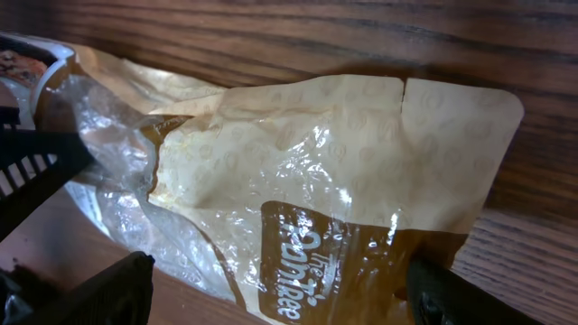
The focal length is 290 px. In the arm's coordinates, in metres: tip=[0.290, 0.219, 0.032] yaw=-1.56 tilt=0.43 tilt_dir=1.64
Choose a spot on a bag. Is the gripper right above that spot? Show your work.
Bag: pixel (298, 181)
Where the gripper would land: (300, 246)
Offset right in the picture ≈ -0.003 m
Offset up in the picture ≈ 0.024 m
Picture right, in the arm's axes = (cos(yaw), sin(yaw)) = (cos(-1.56), sin(-1.56)) = (0.011, -1.000)
Picture up, in the arm's axes = (-sin(yaw), cos(yaw)) = (1.000, 0.011)
Move = offset right * picture right + offset up * picture up = -0.003 * (0.011, -1.000) + 0.024 * (1.000, 0.011) = (0.024, 0.003) m
Goal = tip + move = (0.290, 0.219) + (0.024, 0.003) = (0.314, 0.222) m
Length of the move = sqrt(0.024^2 + 0.003^2) = 0.024 m
Lined up (within 0.02 m)? 0.024 >= 0.02, so no
